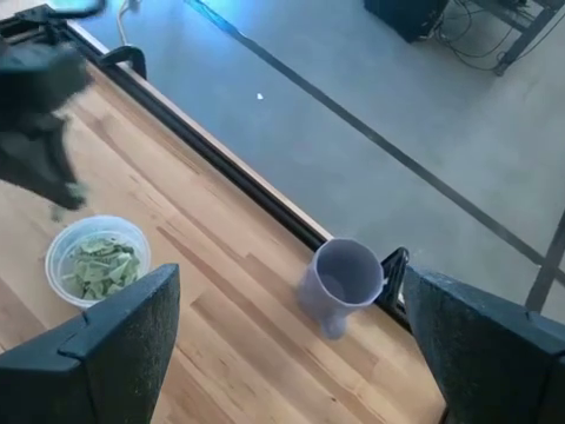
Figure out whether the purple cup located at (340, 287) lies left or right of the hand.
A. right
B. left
A.
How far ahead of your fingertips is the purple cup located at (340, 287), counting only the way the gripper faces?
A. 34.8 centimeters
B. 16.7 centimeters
A.
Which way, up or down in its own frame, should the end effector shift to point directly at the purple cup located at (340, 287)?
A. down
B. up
A.
